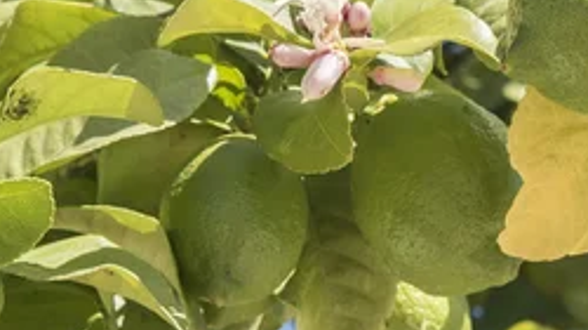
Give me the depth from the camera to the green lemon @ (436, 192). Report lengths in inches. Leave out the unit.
31.7

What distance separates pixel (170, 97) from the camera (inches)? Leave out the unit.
32.1

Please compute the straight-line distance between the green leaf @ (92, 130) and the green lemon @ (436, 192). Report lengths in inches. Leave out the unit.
4.6

